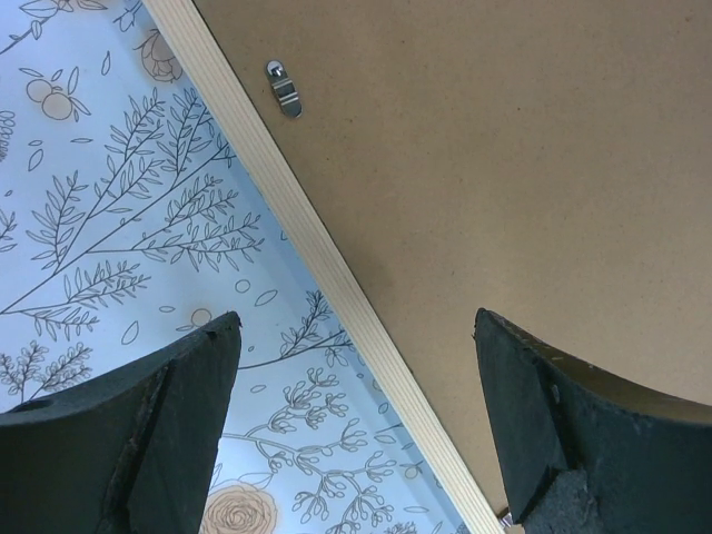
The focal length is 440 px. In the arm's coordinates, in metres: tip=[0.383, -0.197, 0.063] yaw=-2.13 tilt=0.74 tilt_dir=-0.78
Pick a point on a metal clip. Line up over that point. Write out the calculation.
Metal clip: at (283, 86)
Where the gripper would land: (342, 304)
Error right in the image ~ -0.021 m
Error up in the image ~ 0.087 m
Image right, in the arm's axes = (cos(yaw), sin(yaw)) = (cos(-2.13), sin(-2.13)) = (-0.531, -0.848)
Image up, in the arm's axes = (-sin(yaw), cos(yaw)) = (0.848, -0.531)
Move = error right * image right + error up * image up = -0.021 * (-0.531, -0.848) + 0.087 * (0.848, -0.531) = (0.085, -0.028) m
New position = tip + move = (0.383, -0.197) + (0.085, -0.028) = (0.468, -0.225) m
Length of the move = sqrt(0.085**2 + (-0.028)**2) = 0.089 m
Lined up already (within 0.02 m)? 0.089 >= 0.02, so no
